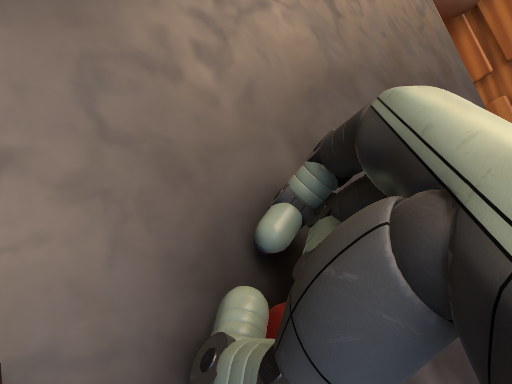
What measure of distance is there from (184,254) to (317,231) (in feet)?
0.19

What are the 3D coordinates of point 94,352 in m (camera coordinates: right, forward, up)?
(-0.054, 0.145, -0.054)

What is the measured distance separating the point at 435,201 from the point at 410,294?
20mm

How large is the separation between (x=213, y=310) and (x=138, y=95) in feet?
0.34

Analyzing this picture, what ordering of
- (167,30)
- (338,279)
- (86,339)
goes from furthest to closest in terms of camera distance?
1. (167,30)
2. (86,339)
3. (338,279)

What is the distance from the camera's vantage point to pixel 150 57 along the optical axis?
213 millimetres

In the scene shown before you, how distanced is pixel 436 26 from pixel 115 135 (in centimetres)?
43.7

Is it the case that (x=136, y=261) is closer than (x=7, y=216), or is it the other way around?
(x=7, y=216)

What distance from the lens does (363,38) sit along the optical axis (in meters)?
0.36

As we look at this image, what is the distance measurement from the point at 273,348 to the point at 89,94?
0.13 metres

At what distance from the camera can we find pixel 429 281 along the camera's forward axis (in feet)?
0.28

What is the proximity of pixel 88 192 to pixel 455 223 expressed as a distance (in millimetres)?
133

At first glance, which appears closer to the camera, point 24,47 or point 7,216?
point 7,216

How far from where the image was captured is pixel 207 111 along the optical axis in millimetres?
221

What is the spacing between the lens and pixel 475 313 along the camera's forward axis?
7.3 cm

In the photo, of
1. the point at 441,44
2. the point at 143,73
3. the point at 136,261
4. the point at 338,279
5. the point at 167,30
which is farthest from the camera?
the point at 441,44

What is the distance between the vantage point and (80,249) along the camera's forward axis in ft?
0.51

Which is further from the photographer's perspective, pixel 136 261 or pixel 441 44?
pixel 441 44

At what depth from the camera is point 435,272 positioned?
8.4cm

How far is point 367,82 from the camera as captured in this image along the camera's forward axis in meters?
0.34

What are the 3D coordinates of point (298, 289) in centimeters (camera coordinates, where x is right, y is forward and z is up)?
(1.1, 10.7, -2.4)

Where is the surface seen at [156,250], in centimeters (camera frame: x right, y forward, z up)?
(-4.0, 17.3, -2.4)

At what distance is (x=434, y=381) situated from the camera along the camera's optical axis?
0.788 ft
